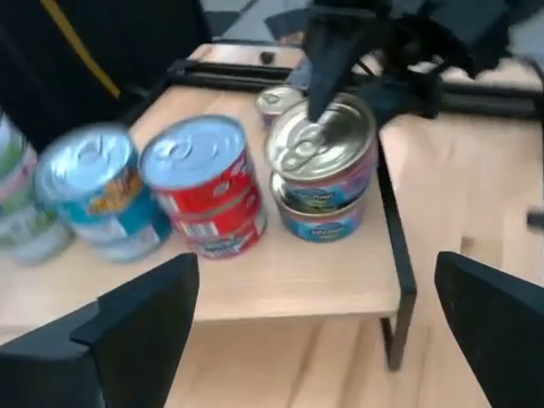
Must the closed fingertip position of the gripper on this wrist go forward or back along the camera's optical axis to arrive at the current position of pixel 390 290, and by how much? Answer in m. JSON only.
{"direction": "forward", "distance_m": 0.179}

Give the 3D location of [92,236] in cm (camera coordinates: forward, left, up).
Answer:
(31.6, 15.4, -2.8)

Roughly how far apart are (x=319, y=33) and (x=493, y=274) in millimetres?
238

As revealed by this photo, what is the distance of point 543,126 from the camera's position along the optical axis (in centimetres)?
57.7

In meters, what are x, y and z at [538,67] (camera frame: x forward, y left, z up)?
(0.654, -0.486, 0.249)

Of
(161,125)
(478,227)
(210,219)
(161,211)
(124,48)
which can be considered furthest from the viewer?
(124,48)

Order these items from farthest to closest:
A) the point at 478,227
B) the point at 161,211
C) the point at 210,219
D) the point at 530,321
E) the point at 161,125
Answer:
the point at 161,125
the point at 478,227
the point at 161,211
the point at 210,219
the point at 530,321

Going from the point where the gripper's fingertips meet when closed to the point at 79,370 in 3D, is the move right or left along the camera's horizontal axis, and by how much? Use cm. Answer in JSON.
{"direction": "left", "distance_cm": 4.2}

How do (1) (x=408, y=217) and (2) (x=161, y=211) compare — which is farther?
(1) (x=408, y=217)

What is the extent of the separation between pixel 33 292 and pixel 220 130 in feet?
0.786

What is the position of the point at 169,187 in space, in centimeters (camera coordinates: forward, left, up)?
(26.7, 7.4, 1.2)

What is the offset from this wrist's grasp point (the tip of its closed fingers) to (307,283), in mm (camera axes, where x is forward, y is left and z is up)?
(199, -18, -47)

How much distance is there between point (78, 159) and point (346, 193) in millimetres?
224

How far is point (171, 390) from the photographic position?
41.1 centimetres

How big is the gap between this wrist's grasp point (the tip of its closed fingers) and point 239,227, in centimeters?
20.5

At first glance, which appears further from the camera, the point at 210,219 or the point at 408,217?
the point at 408,217

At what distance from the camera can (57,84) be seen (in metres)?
1.829

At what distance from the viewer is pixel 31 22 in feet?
5.317

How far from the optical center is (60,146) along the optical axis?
1.070 ft

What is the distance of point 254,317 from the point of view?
0.298m

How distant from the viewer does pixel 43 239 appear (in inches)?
13.89

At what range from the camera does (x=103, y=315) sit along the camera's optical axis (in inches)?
2.70

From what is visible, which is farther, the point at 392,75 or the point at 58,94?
the point at 58,94

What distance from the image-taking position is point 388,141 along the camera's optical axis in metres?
0.619

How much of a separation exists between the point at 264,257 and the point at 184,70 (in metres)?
0.675

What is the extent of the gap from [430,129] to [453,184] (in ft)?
0.424

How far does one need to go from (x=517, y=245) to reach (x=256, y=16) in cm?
340.5
